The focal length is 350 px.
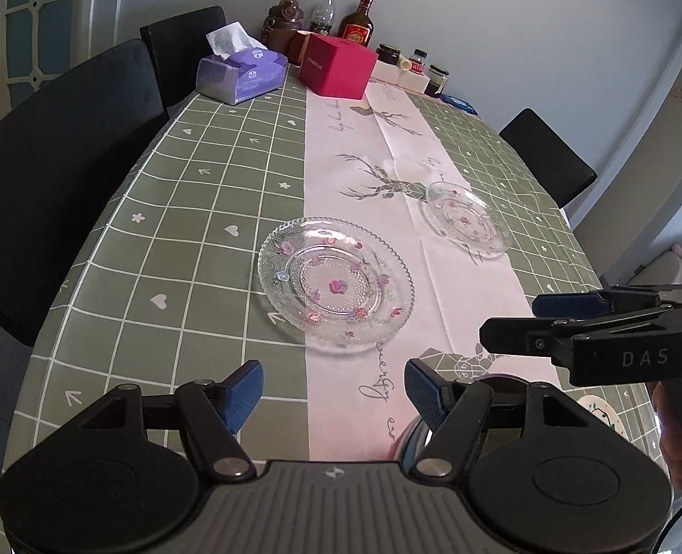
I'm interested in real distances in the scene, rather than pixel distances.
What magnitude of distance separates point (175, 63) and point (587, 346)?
0.69m

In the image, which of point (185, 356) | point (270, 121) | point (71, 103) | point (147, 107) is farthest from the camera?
point (270, 121)

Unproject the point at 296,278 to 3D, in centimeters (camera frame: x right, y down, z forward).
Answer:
(-4.1, 0.1, 31.9)

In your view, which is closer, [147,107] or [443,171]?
[147,107]

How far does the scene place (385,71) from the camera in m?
0.89

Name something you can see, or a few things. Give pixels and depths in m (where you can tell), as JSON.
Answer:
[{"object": "pink runner", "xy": [356, 160], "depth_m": 0.504}, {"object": "painted white plate", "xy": [605, 413]}, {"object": "worktop", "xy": [156, 234], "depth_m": 0.300}]

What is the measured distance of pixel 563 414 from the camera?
7.3 centimetres

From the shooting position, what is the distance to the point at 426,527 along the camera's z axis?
1.71 inches

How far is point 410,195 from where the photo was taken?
48.8 cm

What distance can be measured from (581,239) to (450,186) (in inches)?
106.04

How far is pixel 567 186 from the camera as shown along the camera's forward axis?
2.301 feet

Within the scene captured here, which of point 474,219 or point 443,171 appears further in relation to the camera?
point 443,171

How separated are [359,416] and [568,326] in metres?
0.17

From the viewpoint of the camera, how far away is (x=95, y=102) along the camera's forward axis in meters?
0.30

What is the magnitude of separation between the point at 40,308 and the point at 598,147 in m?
1.84

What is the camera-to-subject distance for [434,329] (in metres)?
0.33

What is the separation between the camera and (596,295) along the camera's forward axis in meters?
0.18

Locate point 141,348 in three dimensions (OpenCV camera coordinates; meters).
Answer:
(-0.151, 0.054, 0.226)
